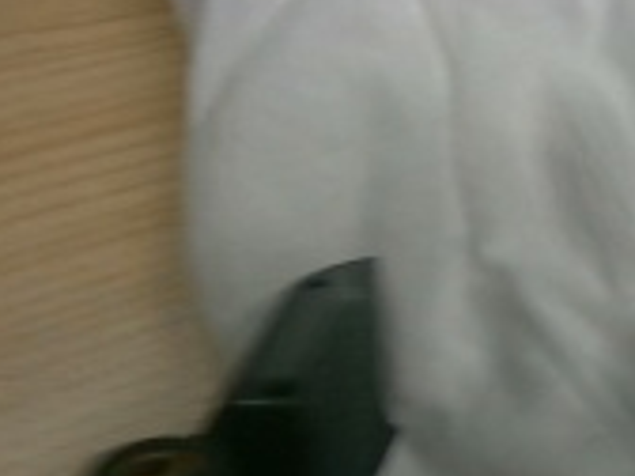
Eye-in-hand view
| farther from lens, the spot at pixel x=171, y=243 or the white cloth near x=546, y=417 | spot at pixel x=171, y=243 |
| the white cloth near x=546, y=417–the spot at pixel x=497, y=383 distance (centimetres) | 0.7 |
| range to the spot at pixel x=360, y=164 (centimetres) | 11.2 |
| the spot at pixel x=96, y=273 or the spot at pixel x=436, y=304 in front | spot at pixel x=436, y=304 |
